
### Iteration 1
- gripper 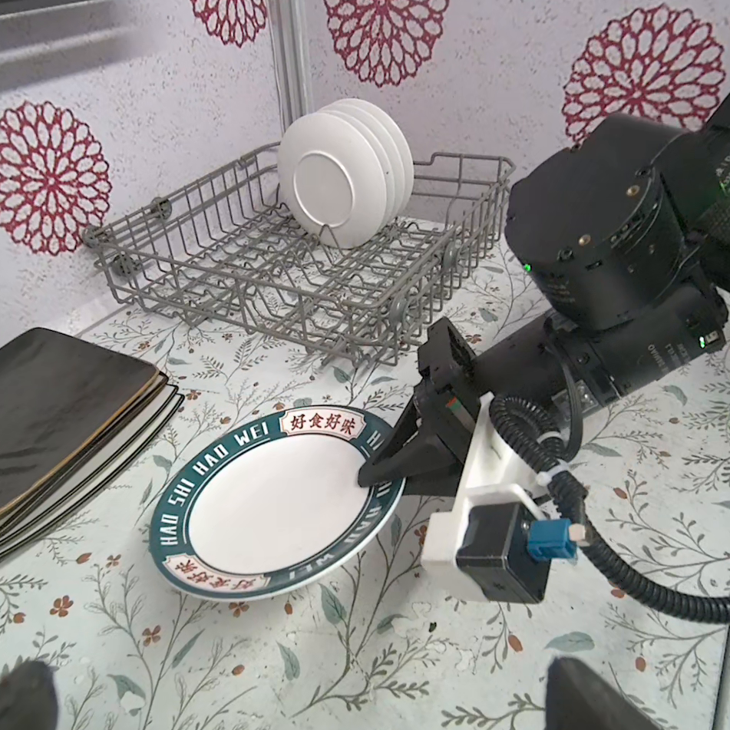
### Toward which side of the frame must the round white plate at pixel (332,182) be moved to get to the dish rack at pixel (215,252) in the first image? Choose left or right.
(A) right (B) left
(B)

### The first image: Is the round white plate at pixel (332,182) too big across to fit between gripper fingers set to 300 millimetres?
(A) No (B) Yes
(A)


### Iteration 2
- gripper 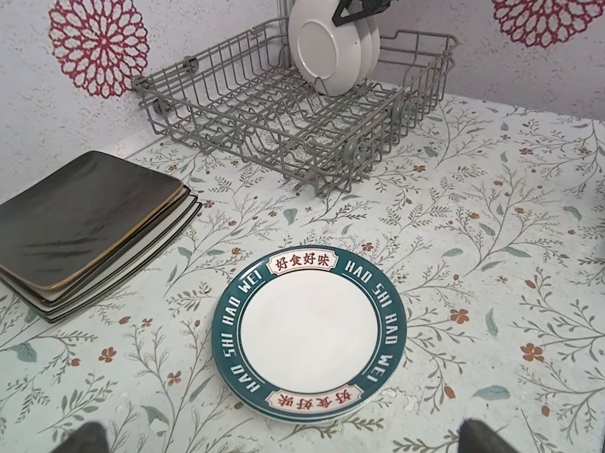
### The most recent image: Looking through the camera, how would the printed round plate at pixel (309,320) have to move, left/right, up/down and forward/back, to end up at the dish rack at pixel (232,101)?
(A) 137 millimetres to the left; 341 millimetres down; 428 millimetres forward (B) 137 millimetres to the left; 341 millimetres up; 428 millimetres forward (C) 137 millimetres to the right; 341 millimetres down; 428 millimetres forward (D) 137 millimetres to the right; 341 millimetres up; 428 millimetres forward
(B)

